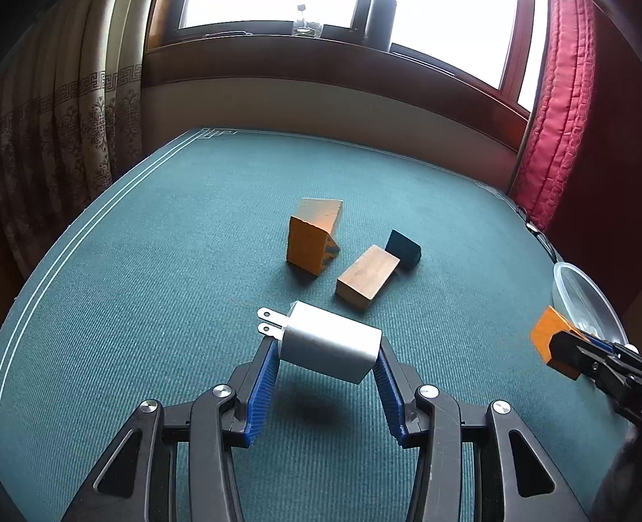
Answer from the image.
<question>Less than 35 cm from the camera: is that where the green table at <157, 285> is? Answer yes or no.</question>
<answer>yes</answer>
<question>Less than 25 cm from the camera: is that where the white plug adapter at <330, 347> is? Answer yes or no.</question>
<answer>yes</answer>
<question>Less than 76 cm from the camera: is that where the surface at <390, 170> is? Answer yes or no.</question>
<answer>yes</answer>
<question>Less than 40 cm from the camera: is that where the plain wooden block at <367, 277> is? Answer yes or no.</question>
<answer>yes</answer>
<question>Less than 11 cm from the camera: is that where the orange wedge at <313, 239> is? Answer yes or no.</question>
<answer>no</answer>
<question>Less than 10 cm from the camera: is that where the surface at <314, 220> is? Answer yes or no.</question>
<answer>no</answer>
